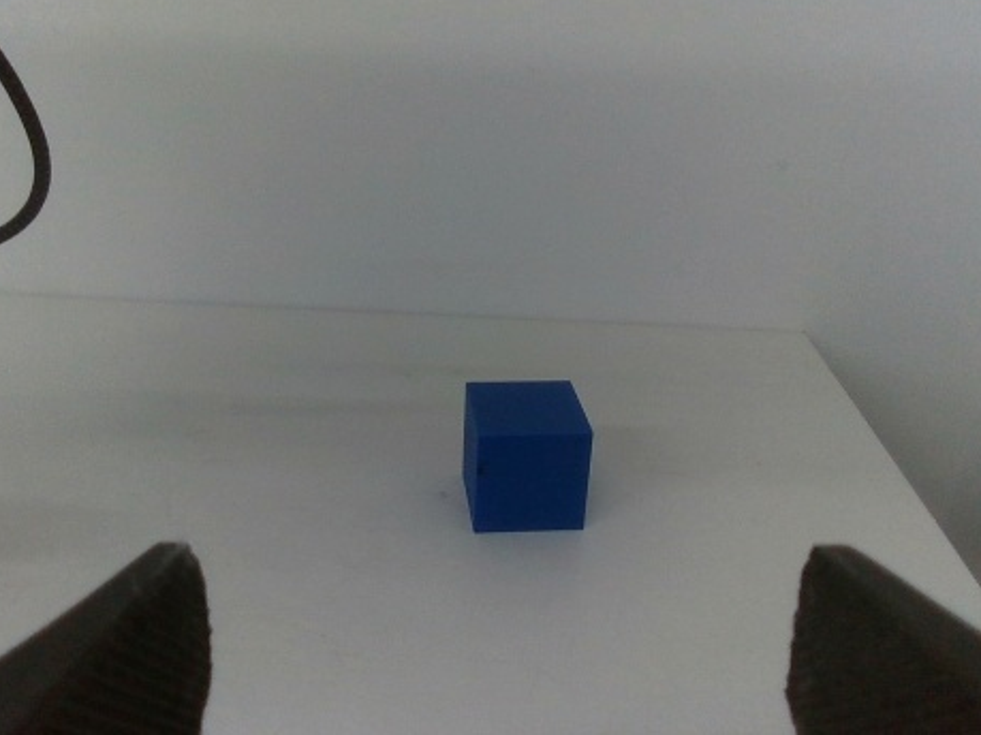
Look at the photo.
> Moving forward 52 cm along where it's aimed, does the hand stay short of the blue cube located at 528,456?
No
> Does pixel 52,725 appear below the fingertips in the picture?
Yes
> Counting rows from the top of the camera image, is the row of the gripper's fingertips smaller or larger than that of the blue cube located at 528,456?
Larger
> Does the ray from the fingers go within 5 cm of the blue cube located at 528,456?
No
